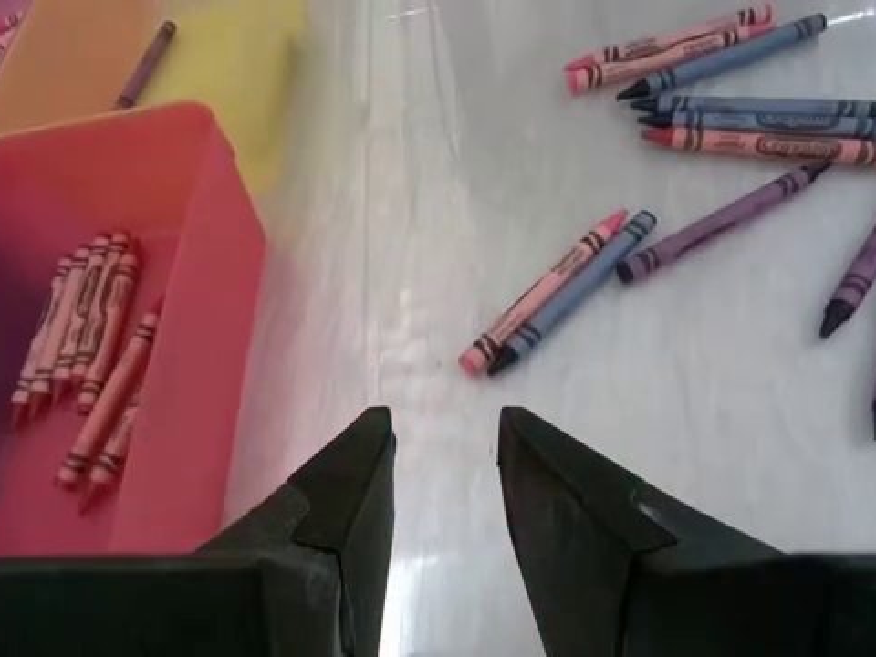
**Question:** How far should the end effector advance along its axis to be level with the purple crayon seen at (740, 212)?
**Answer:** Around 13.4cm.

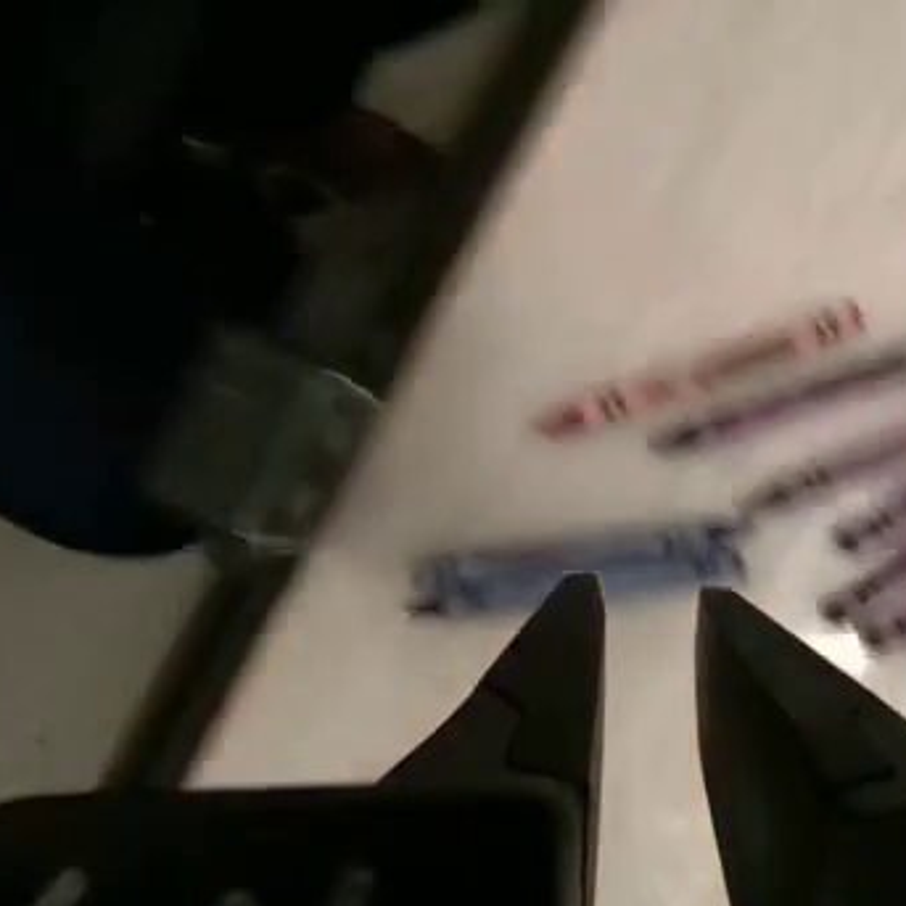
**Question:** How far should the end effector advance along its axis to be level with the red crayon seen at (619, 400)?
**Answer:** Around 13.8cm.

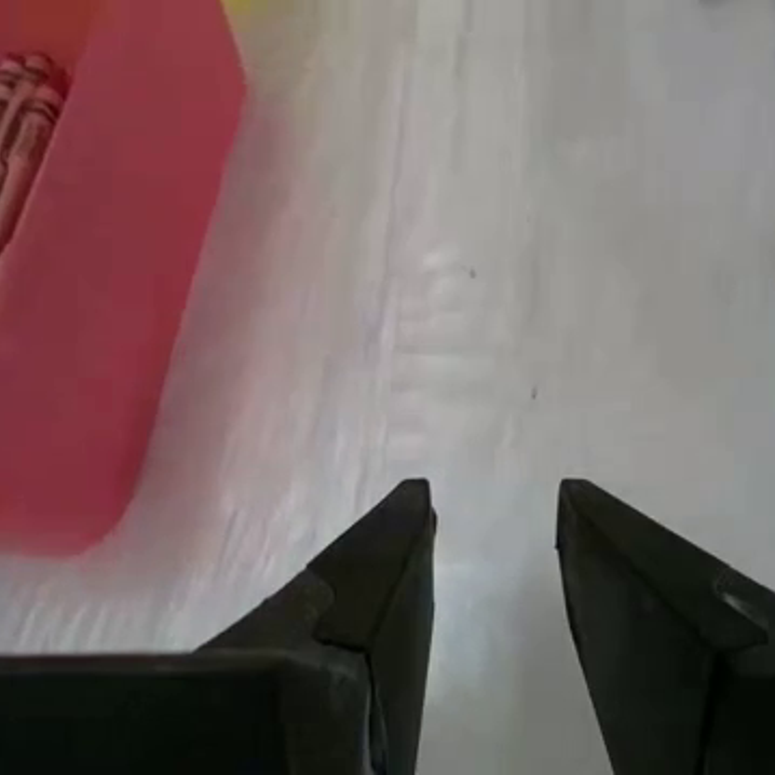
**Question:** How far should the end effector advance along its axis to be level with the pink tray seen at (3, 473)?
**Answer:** Around 2.5cm.

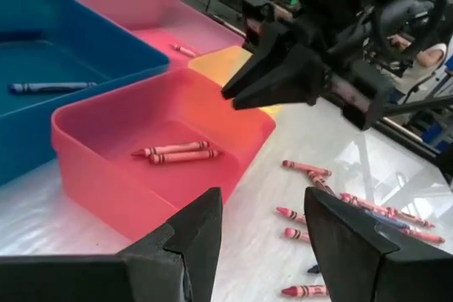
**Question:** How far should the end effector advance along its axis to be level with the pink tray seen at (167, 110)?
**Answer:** Around 23.6cm.

